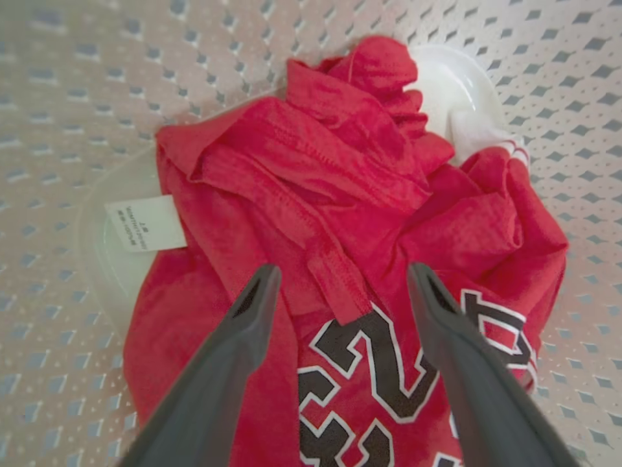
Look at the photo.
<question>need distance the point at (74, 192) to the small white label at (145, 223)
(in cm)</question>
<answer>3.2 centimeters.</answer>
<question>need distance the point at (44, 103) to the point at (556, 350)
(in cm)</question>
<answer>24.7 centimeters.</answer>
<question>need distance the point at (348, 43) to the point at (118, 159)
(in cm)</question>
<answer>12.3 centimeters.</answer>
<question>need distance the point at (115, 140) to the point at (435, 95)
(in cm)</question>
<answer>16.3 centimeters.</answer>
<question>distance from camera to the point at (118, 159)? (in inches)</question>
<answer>6.1 inches.</answer>
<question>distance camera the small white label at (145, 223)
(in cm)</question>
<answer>16.0 centimeters.</answer>
